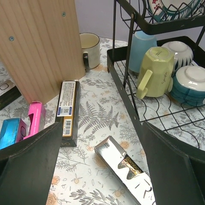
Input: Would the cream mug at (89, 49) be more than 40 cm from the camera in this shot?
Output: Yes.
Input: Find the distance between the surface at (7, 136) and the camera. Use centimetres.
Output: 36.9 cm.
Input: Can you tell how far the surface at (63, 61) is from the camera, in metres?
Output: 0.447 m.
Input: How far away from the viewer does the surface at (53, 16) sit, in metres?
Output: 0.357 m.
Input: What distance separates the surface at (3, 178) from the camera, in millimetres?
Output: 63 mm.
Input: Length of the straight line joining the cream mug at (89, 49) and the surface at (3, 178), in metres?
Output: 0.472 m.
